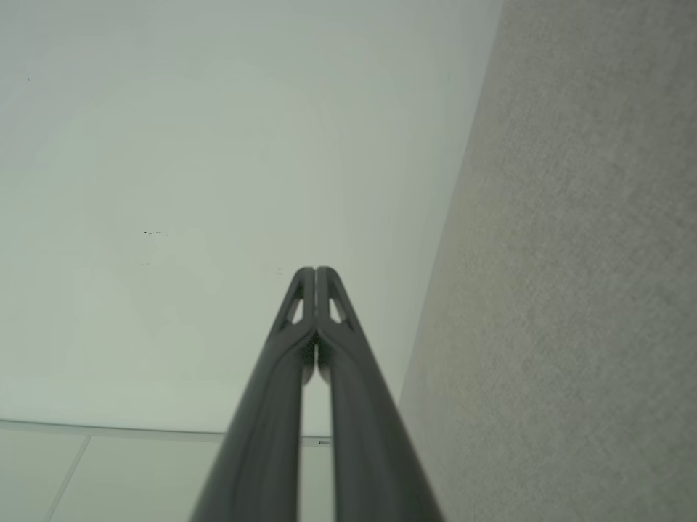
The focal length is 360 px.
Pixel (602, 98) has a depth from the camera of 18 cm.
Relative to the camera, pixel (408, 211) sits at a depth of 67 cm.
In this image, pixel (245, 326) is behind pixel (144, 63) by roughly 34 cm.
Looking through the camera, pixel (396, 172) is about 63 cm away.
